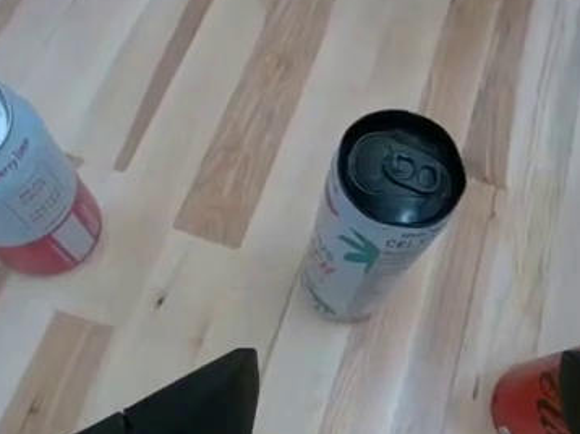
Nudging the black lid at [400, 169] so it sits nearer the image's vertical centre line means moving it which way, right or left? left
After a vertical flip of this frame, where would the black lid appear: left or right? right
